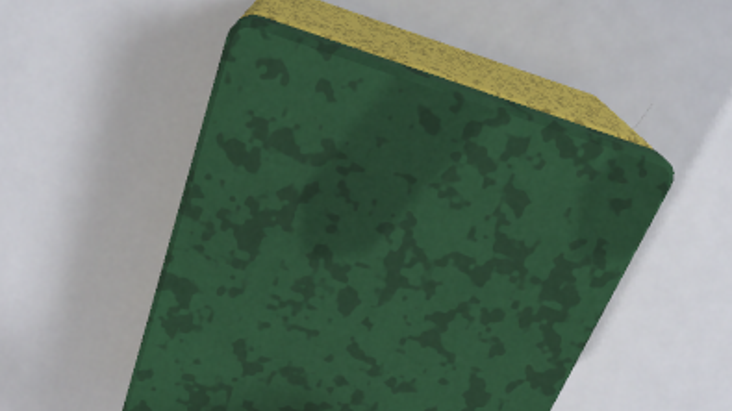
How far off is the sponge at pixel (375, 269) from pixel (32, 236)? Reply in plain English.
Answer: The Euclidean distance from pixel (32, 236) to the sponge at pixel (375, 269) measures 85 mm.
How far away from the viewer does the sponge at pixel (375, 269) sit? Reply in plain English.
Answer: The distance from the camera to the sponge at pixel (375, 269) is 120 mm.
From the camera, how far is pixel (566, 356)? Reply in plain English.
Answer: From the lens, pixel (566, 356) is about 127 mm away.
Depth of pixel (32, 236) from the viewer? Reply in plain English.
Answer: Pixel (32, 236) appears at a camera distance of 161 mm.
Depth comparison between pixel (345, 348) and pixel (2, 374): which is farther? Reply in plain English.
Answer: Looking at pixel (345, 348) and pixel (2, 374), the one further back is pixel (2, 374).
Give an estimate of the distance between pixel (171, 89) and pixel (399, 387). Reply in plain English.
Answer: Pixel (399, 387) lies at a distance from pixel (171, 89) of about 73 mm.
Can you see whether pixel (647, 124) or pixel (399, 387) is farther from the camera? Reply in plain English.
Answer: Between pixel (647, 124) and pixel (399, 387), the greater distance from the camera belongs to pixel (647, 124).
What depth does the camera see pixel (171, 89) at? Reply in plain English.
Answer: Pixel (171, 89) lies at roughly 149 mm from the camera.
